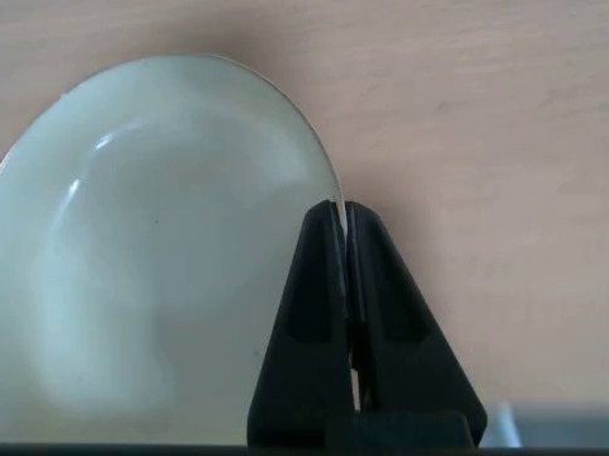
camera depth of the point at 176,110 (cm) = 17.5
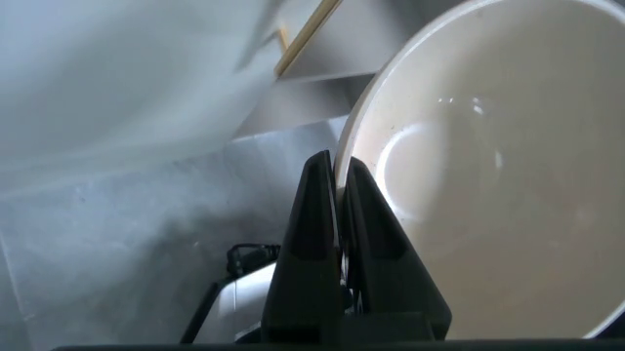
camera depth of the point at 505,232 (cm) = 15.5
